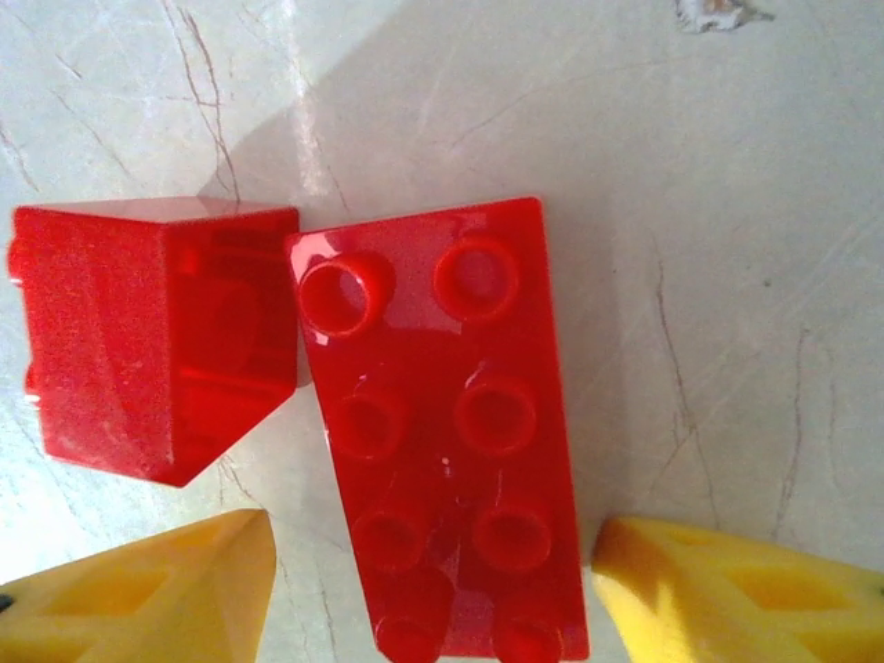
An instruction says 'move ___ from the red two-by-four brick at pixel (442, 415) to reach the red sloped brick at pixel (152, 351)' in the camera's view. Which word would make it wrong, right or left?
Right
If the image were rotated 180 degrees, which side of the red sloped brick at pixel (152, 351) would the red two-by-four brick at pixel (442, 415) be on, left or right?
Left
